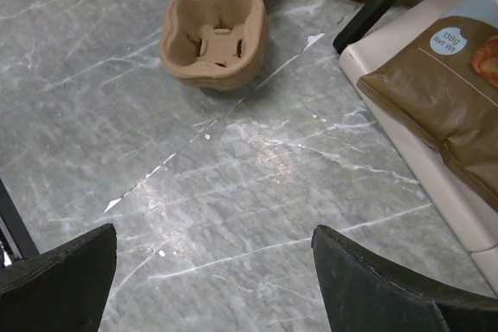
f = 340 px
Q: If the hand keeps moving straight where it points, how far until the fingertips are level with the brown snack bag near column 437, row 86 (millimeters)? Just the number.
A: 171
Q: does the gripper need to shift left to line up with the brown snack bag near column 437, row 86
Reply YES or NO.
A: NO
